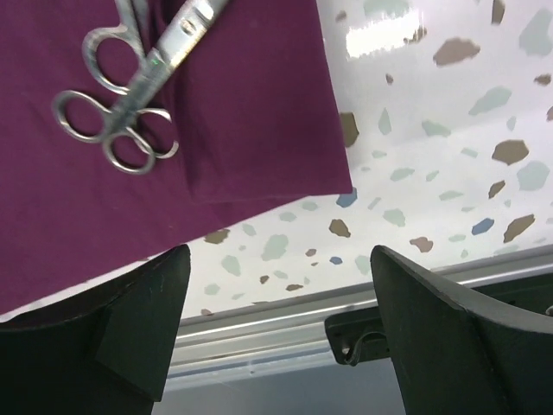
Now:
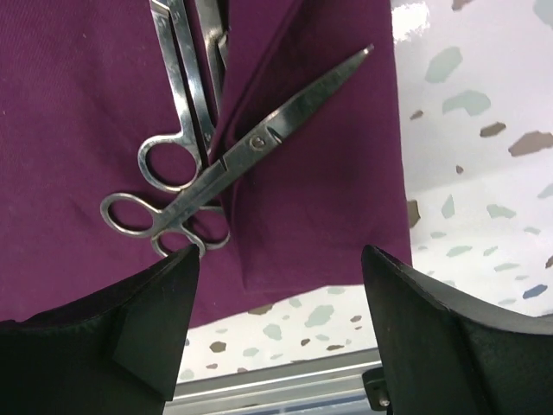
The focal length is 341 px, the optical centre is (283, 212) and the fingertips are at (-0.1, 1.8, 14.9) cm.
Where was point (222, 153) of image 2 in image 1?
[156, 39]
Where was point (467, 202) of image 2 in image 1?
[401, 117]
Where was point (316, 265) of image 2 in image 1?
[264, 184]
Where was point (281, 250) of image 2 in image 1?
[225, 158]
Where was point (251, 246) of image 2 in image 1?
[194, 151]
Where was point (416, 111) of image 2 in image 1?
[339, 12]
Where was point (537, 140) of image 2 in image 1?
[458, 49]
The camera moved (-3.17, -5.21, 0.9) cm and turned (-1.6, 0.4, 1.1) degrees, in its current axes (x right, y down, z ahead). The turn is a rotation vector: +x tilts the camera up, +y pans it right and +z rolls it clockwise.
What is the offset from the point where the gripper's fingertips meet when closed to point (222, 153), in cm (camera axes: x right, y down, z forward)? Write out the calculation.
Match in image 1: (156, 39)
Lens distortion: small
Without the rotation = (156, 39) rotated by (1.6, -0.4, -1.1) degrees = (148, 29)
Shift in y = 29 - 153 = -124 px
Pixels from centre = 29 - 212 = -183 px
Depth = (focal length * move down - pixels from centre * move ahead) / shift = (341 * (-5.21) - (-183) * 0.9) / (-124) = (-1776.61 - (-164.7)) / (-124) = -1611.91 / (-124) = 13.0 cm
Right of the camera = (x - centre x) * depth / focal length = (222 - 283) * 13.0 / 341 = -2.3 cm
Down from the camera = (y - centre y) * depth / focal length = (153 - 212) * 13.0 / 341 = -2.2 cm
From the fingertips = (right, down, depth) - fingertips = (-2.3, -2.2, 13.0) - (-0.1, 1.8, 14.9) = (-2.2, -4.0, -1.9) cm
Between the fingers? no
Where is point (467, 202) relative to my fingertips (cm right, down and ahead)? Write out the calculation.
Match in image 1: (401, 117)
Lens distortion: small
Without the rotation = (401, 117) rotated by (1.6, -0.4, -1.1) degrees = (397, 105)
Shift in y = 105 - 202 = -97 px
Pixels from centre = 105 - 212 = -107 px
Depth = (focal length * move down - pixels from centre * move ahead) / shift = (341 * (-5.21) - (-107) * 0.9) / (-97) = (-1776.61 - (-96.3)) / (-97) = -1680.31 / (-97) = 17.3 cm
Right of the camera = (x - centre x) * depth / focal length = (467 - 283) * 17.3 / 341 = 9.3 cm
Down from the camera = (y - centre y) * depth / focal length = (202 - 212) * 17.3 / 341 = -0.5 cm
From the fingertips = (right, down, depth) - fingertips = (9.3, -0.5, 17.3) - (-0.1, 1.8, 14.9) = (9.4, -2.3, 2.4) cm
Between the fingers? no
